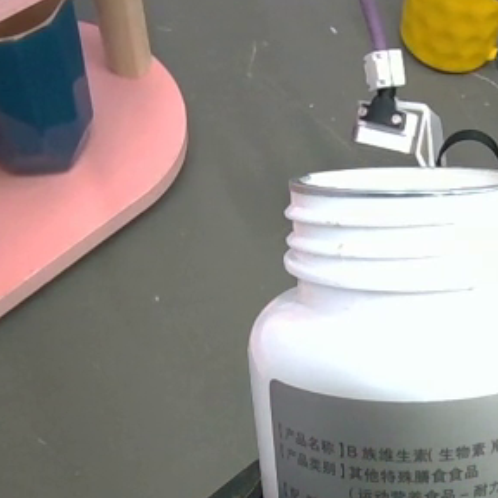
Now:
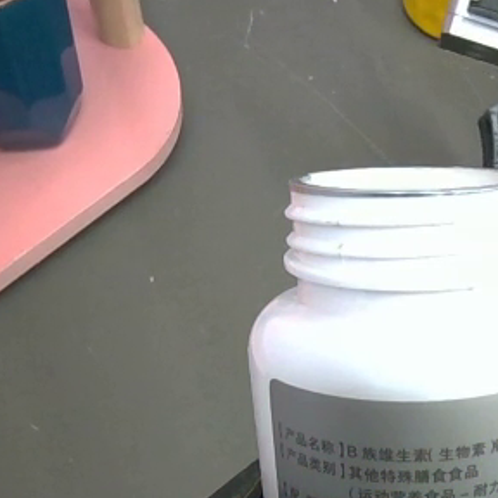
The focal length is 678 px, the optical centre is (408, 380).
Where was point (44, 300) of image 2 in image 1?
[52, 318]
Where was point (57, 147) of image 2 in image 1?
[67, 172]
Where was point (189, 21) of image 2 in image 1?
[194, 52]
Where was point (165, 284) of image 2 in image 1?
[169, 303]
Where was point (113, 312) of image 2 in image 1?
[119, 330]
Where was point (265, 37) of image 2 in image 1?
[267, 67]
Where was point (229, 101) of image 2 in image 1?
[232, 127]
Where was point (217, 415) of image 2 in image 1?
[219, 430]
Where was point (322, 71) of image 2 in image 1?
[322, 99]
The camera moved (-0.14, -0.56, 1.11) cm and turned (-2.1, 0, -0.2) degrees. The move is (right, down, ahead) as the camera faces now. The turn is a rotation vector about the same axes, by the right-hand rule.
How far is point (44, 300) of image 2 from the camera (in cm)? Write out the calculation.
Same point in image 1: (52, 318)
Lens distortion: small
With the camera's turn undone = (52, 318) rotated by (2.1, 0, 0.2) degrees = (51, 292)
Parallax in y = 292 - 300 = -8 px, too small to triangulate
Depth ≈ 40.3 cm
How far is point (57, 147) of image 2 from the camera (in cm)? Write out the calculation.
Same point in image 1: (67, 172)
Lens distortion: small
With the camera's turn undone = (67, 172) rotated by (2.1, 0, 0.2) degrees = (64, 143)
Parallax in x = 64 - 57 = 7 px, too small to triangulate
Depth ≈ 41.1 cm
